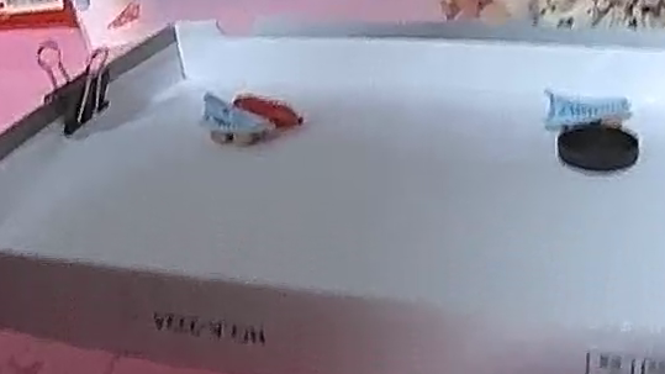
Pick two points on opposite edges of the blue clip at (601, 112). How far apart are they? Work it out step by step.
Actual size ≈ 3.6 cm
Endpoints: (548, 110), (630, 114)
Size in pixels = √((630 − 548)² + (114 − 110)²) = 82 px
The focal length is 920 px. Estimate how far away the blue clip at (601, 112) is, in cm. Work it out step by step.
Depth = focal length × actual size / size in pixels = 920 × 3.6 / 82 = 40.4 cm
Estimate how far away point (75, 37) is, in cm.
60.9
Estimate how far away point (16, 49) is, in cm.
60.3
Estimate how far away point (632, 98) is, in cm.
41.1
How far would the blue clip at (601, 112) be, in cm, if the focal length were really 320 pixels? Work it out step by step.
Depth = focal length × actual size / size in pixels = 320 × 3.6 / 82 = 14.0 cm
